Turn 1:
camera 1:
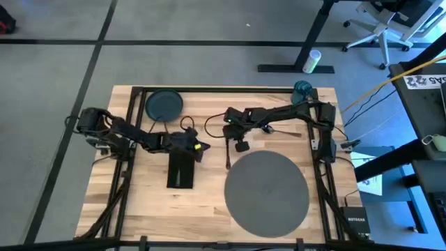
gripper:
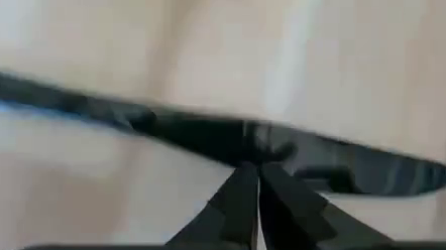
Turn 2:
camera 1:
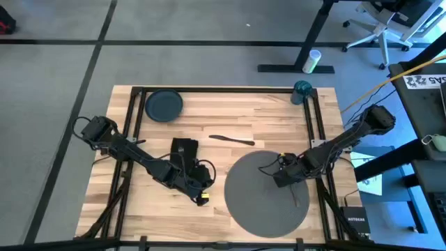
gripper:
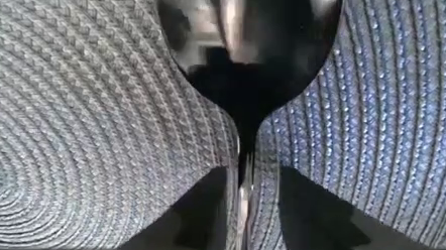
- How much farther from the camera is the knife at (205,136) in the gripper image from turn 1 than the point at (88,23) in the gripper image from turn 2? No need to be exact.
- 2 centimetres
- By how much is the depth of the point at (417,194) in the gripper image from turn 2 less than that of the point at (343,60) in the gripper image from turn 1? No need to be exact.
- 2 centimetres
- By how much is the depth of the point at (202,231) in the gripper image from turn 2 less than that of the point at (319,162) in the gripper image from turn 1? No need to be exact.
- 6 centimetres
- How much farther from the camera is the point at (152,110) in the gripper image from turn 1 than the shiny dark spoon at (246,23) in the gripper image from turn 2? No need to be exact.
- 3 centimetres
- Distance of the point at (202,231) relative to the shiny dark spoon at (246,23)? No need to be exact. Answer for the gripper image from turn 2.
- 5 centimetres
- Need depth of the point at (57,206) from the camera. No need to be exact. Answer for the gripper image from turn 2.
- 13 centimetres
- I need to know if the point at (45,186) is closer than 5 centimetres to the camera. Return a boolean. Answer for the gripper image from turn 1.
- False
